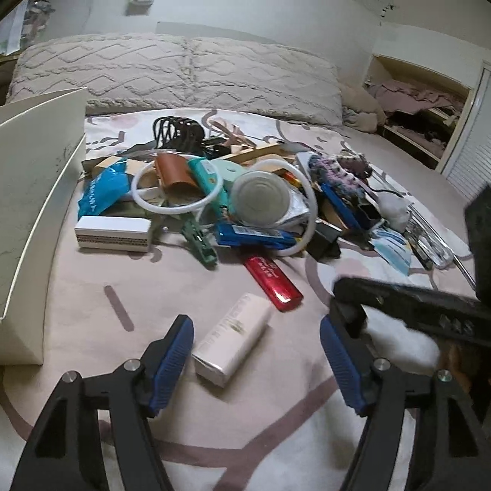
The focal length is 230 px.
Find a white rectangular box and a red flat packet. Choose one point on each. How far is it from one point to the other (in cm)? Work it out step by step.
White rectangular box: pixel (233, 334), depth ~ 11.3 cm
Red flat packet: pixel (274, 278), depth ~ 17.0 cm
Offset in the image plane ~ 3.5 cm
Depth offset = 17.0 - 11.3 = 5.7 cm
Total distance = sqrt(offset in the image plane**2 + depth offset**2) = sqrt(3.5**2 + 5.7**2) = 6.7 cm
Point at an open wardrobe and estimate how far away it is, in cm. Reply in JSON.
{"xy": [420, 110], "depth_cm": 87.2}
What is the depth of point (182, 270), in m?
0.162
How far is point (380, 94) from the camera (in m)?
1.080
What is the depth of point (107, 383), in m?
0.065
